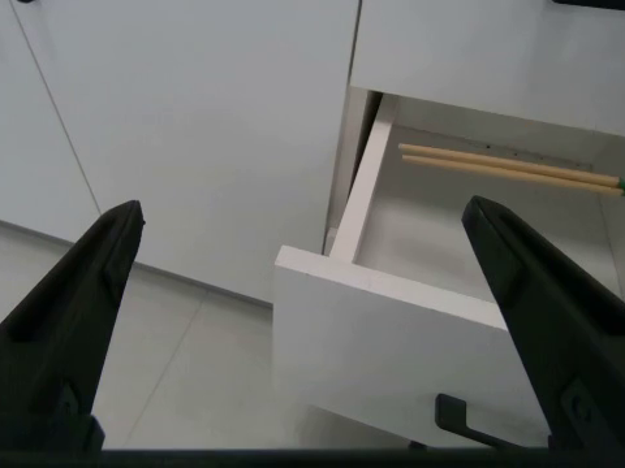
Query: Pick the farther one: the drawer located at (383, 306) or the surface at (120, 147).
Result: The surface at (120, 147)
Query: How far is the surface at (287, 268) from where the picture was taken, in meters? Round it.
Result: 0.27 m
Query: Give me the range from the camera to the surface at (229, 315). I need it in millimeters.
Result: 772 mm
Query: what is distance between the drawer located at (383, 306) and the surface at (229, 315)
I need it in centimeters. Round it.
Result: 55 cm
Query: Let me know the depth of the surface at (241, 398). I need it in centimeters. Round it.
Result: 68 cm
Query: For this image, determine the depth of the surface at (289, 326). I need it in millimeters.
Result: 319 mm
